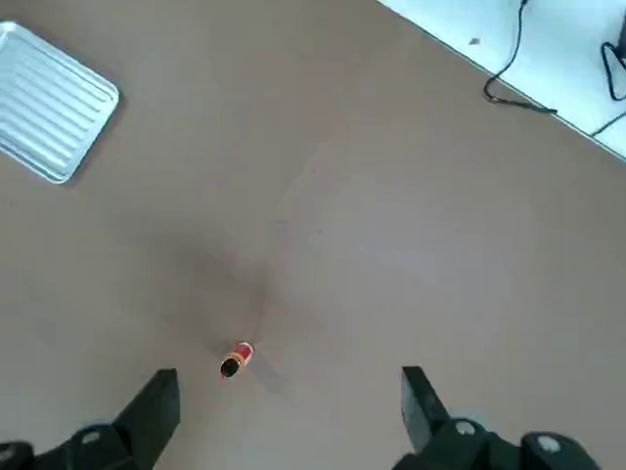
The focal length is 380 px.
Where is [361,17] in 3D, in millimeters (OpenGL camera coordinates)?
(80, 375, -643)

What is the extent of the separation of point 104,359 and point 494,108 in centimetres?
78.2

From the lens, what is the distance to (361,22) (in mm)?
643

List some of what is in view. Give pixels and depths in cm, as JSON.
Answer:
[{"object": "tray", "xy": [49, 104], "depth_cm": 65.7}, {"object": "oil bottle", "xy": [236, 358], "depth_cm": 54.6}]

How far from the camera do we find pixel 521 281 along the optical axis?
614 mm

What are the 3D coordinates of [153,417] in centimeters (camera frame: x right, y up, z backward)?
(-5.1, -5.7, -11.9)

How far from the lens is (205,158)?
0.646 metres

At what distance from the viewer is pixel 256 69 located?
64.8 cm

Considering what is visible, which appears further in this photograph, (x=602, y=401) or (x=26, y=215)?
(x=26, y=215)

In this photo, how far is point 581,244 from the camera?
611 millimetres

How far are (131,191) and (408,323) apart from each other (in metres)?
0.519

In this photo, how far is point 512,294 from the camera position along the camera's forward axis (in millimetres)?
614

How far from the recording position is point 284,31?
0.648m

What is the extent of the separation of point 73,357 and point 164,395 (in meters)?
0.647

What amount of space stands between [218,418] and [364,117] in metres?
0.561

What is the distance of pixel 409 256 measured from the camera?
62.4 cm
